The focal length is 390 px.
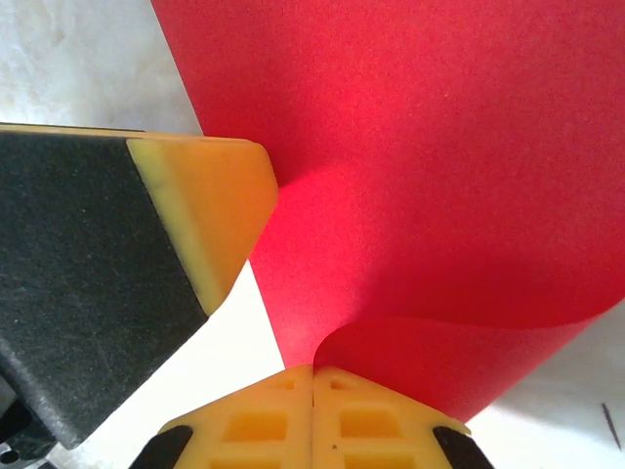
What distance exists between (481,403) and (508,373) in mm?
11

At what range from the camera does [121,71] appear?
12.4 cm

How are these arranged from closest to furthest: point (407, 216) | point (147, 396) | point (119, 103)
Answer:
point (407, 216)
point (119, 103)
point (147, 396)

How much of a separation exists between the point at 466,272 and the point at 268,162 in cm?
5.4

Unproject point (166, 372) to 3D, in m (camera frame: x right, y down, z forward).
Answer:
(-0.068, 0.062, 0.178)

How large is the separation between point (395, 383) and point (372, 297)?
0.02 m

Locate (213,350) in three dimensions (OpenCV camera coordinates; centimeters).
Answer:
(-3.9, 4.3, 14.9)

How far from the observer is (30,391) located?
0.172ft

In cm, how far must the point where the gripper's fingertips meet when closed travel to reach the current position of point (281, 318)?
3.1

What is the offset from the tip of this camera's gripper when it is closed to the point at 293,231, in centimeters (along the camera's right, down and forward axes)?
(-0.6, -3.7, 1.3)

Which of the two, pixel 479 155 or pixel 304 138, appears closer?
pixel 479 155

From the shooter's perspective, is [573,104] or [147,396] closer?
[573,104]

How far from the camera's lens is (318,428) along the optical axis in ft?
0.20

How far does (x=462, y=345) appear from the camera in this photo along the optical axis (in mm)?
88

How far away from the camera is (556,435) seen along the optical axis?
0.271ft

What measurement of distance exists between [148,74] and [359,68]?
0.07 m

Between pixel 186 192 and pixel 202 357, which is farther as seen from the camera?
pixel 202 357

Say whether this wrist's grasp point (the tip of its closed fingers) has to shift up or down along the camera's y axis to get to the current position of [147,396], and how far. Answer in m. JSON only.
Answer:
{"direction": "down", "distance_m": 0.047}

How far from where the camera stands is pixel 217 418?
0.216 ft

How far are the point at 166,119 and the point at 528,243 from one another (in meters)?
0.11

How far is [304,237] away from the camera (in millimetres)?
105

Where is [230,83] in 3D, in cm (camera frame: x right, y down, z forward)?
(-2.2, -4.1, 10.0)

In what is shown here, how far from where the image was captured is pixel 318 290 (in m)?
0.11

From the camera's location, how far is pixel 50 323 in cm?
5.2

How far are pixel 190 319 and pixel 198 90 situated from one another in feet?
0.23

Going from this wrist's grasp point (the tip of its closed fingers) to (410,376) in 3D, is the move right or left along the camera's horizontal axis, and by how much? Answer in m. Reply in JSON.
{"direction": "right", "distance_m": 0.024}

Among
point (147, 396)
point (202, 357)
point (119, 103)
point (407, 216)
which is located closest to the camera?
point (407, 216)
